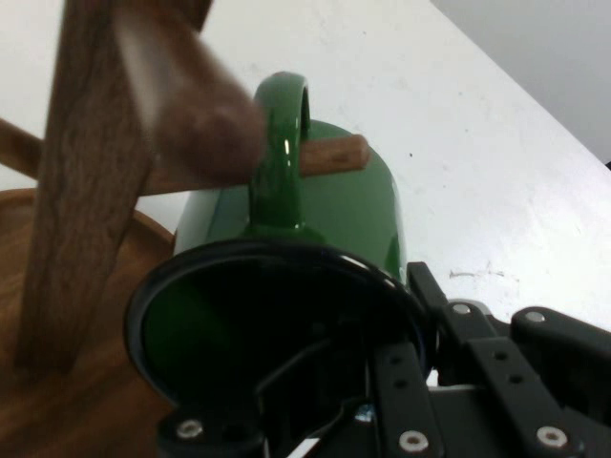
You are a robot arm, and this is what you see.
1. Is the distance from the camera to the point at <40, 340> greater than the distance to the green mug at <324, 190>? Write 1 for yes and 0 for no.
1
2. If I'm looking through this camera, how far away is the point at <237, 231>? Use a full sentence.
The distance from the camera to the point at <237, 231> is 14.8 centimeters.
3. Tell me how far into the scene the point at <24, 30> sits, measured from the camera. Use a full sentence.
The point at <24, 30> is at a depth of 32.0 centimeters.
